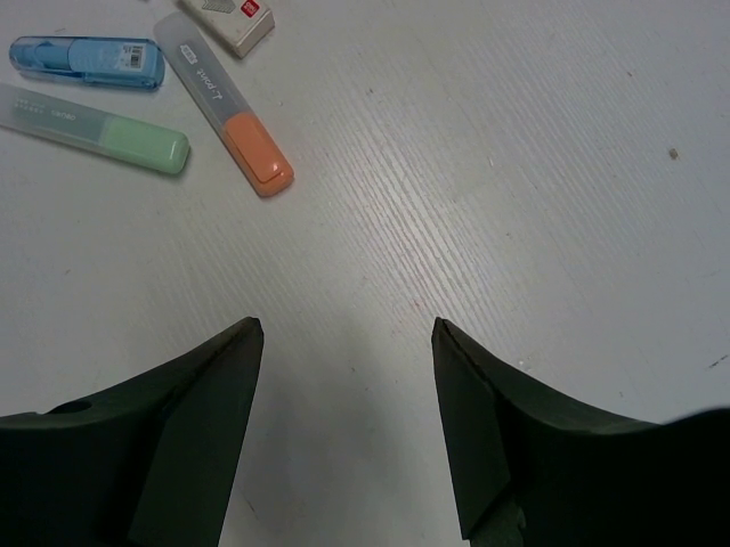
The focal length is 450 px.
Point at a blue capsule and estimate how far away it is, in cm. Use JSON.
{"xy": [87, 59], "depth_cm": 25.1}
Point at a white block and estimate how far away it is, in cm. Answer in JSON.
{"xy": [235, 17], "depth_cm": 24.9}
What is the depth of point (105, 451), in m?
0.06
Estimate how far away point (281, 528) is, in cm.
25.2
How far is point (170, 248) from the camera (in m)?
0.26
